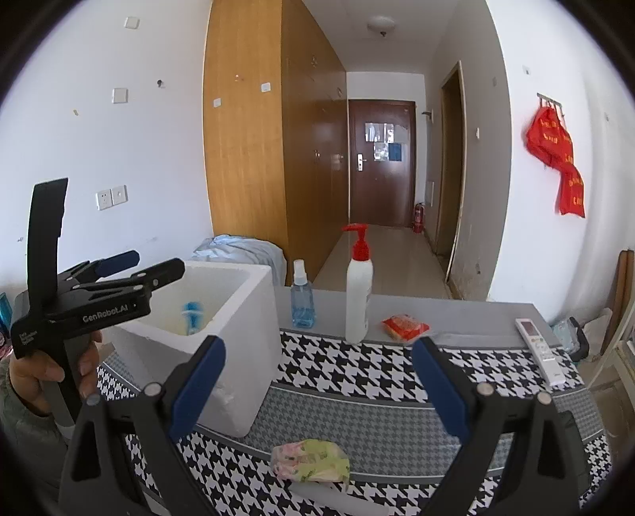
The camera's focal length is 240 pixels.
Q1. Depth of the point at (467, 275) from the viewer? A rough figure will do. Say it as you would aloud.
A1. one hundred fifty-six centimetres

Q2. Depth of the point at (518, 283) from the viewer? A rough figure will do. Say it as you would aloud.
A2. one hundred nine centimetres

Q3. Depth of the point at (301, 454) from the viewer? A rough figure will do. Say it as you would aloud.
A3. twenty-one centimetres

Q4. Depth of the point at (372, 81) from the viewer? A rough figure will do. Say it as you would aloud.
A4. two hundred eighty-one centimetres

